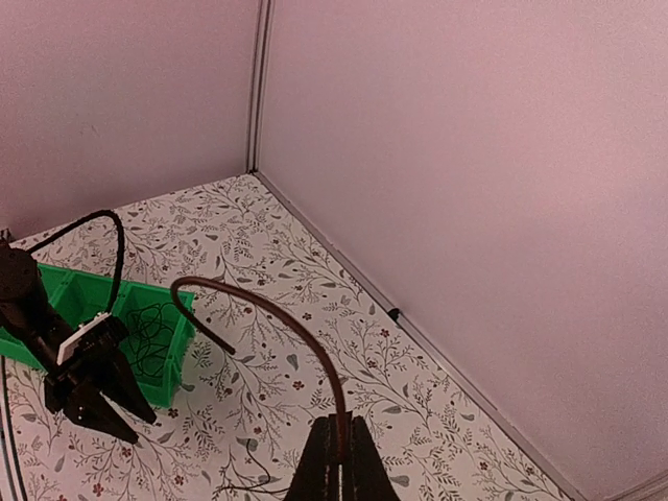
Is the spot at (278, 197) at less than 50 inches from the camera? Return a boolean. Answer: True
At what distance from the camera does the spot at (397, 86) appear? [inches] Answer: 21.2
What's the spatial distance between the spot at (425, 74) and the spot at (325, 205)? [inches] Answer: 15.2
Depth of the spot at (325, 205) from the viewer? [inches] Answer: 31.4
